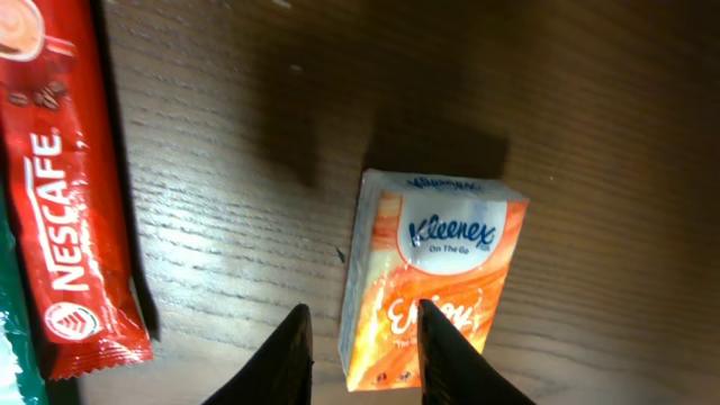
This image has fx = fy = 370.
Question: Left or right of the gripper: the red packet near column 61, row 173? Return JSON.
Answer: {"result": "left"}

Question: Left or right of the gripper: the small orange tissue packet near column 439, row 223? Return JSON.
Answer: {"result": "right"}

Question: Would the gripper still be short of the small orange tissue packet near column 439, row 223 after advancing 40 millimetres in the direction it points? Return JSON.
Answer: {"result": false}

